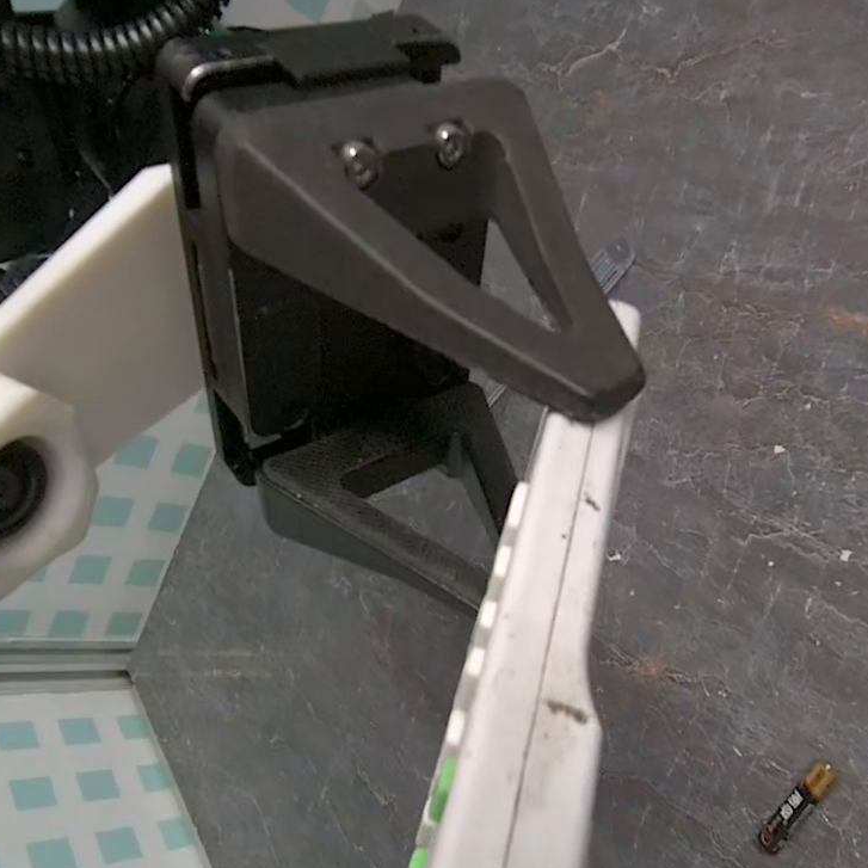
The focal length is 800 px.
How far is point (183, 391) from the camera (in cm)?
18.7
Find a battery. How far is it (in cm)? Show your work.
Pixel: (810, 792)
Opposite edges: (761, 848), (831, 767)
Size in the image = sqrt((831 - 761)**2 + (848 - 767)**2) = 107 px
Actual size ~ 4.3 cm
Depth = focal length * actual size / size in the image = 800 * 4.3 / 107 = 32.1 cm
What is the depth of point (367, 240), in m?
0.140
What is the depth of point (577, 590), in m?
0.117
